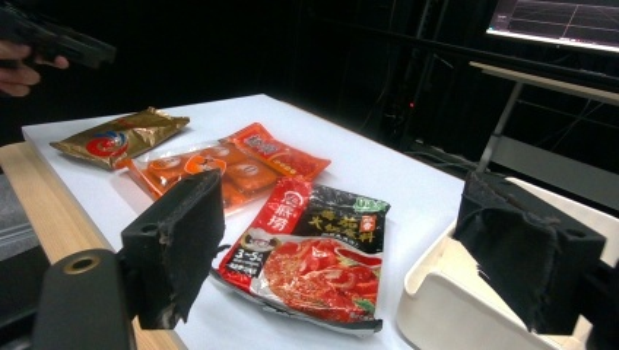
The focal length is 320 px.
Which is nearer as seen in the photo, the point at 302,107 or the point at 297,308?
the point at 297,308

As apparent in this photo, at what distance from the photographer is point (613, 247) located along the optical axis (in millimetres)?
305

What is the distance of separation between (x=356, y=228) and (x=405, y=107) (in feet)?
6.066

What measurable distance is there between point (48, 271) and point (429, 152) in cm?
239.2

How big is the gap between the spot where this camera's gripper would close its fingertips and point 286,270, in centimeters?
18.5

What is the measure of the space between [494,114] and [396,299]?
2089 millimetres

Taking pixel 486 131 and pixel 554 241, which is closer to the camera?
pixel 554 241

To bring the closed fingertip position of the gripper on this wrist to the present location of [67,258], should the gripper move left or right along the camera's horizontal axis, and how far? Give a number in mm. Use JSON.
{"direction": "left", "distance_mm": 56}

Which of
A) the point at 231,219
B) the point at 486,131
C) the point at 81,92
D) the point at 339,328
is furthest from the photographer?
the point at 486,131

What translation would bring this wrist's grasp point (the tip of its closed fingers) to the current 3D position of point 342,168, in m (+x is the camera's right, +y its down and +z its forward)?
(0.048, -0.017, 0.424)

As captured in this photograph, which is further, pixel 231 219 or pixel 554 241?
pixel 231 219

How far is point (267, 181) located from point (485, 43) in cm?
200.6

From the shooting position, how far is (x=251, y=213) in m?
0.392

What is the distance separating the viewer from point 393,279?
0.334 metres

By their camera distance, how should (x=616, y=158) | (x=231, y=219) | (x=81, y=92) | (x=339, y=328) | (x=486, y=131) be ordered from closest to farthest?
(x=339, y=328), (x=231, y=219), (x=81, y=92), (x=616, y=158), (x=486, y=131)

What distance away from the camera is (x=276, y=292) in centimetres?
25.8

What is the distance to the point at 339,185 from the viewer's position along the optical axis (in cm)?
48.4

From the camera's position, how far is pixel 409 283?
0.865 feet

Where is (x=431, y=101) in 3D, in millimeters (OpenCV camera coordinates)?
(867, -518, 2240)

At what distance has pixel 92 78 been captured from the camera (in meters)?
1.046

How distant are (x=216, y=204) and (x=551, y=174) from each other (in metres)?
1.881

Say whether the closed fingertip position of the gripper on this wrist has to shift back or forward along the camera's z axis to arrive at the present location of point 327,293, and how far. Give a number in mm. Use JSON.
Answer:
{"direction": "forward", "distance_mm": 149}

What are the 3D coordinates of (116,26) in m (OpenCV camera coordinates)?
(-0.635, -0.487, 1.037)

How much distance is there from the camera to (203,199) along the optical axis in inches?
3.21

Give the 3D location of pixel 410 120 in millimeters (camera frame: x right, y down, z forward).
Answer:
(571, -303, 1773)

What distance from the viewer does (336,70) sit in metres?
1.569

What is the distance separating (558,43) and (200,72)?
1524 mm
